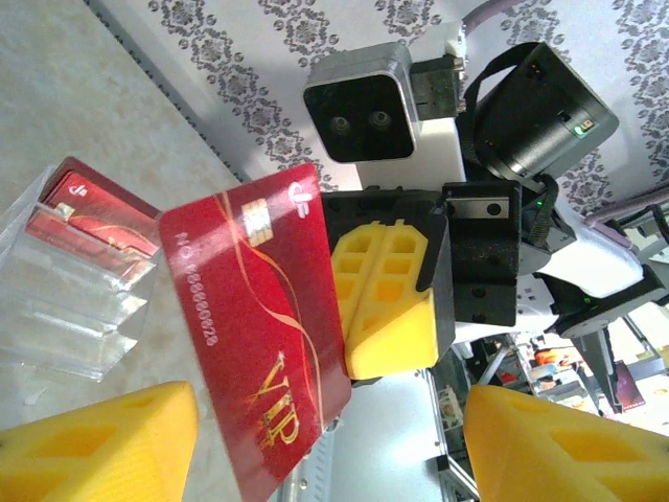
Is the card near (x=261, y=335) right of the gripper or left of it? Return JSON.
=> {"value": "left"}
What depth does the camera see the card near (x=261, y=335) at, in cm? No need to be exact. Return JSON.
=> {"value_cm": 11}
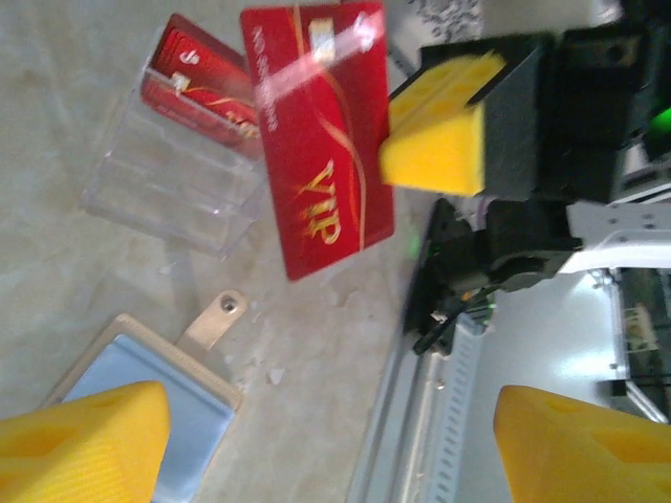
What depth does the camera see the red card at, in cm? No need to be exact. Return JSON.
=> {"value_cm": 14}
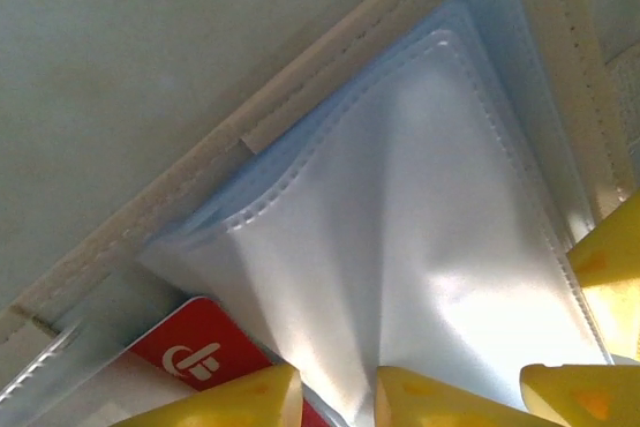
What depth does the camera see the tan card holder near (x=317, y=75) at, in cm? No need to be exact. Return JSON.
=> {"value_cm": 7}
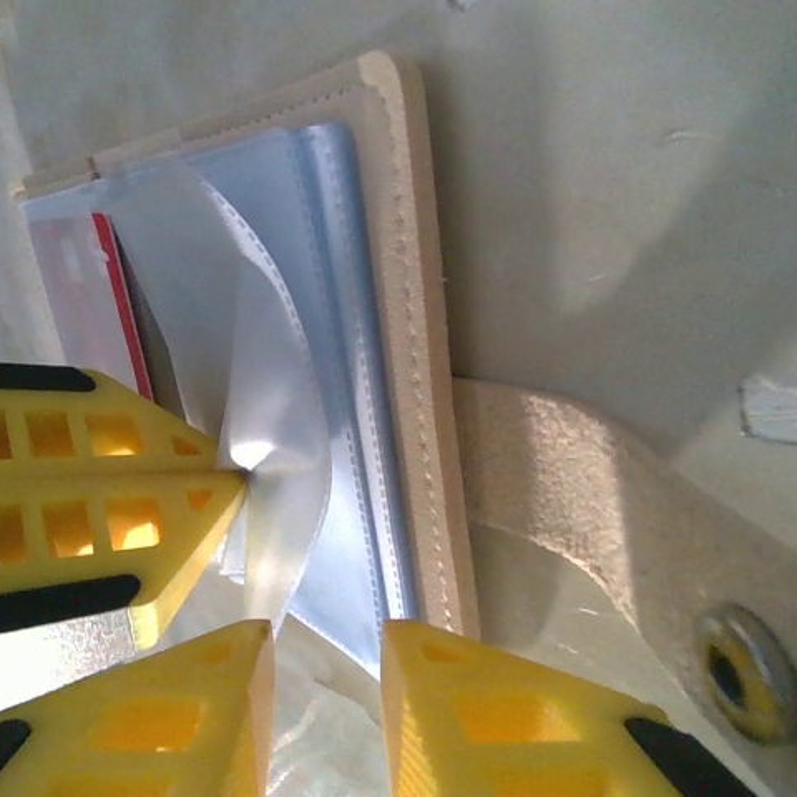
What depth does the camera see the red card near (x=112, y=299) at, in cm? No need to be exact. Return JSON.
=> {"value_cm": 16}
